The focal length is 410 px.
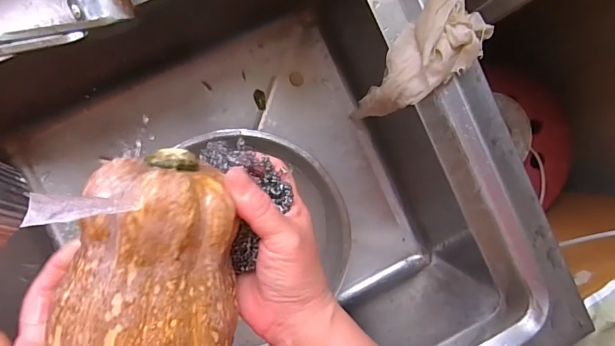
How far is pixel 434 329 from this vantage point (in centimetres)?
45.1

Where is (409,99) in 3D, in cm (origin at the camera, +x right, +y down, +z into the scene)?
(9.8, -7.1, 39.4)

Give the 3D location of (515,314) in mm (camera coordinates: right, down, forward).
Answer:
(210, 143, 411)

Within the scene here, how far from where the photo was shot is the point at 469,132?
394mm

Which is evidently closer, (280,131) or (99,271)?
(99,271)

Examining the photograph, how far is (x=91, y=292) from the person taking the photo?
0.227 meters

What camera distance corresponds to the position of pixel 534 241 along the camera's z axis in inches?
15.79

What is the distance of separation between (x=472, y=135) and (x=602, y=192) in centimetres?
66.3

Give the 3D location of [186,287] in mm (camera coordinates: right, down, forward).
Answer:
(-67, 64, 234)

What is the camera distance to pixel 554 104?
77.1 centimetres

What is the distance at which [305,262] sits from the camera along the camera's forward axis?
269mm

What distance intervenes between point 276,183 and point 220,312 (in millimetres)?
92

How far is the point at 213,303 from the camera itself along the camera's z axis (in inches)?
9.63

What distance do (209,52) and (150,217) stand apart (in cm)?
40.4

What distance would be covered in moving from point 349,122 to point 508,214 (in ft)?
0.860

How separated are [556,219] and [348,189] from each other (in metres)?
0.659

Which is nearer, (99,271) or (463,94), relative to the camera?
(99,271)

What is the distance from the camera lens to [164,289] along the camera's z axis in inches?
8.92

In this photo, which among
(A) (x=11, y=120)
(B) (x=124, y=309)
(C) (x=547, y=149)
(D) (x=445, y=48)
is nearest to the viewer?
(B) (x=124, y=309)

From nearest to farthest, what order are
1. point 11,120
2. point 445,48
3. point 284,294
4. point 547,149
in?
point 284,294 → point 445,48 → point 11,120 → point 547,149

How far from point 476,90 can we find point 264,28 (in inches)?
12.23

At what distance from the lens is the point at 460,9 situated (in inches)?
14.56

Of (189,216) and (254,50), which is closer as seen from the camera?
(189,216)
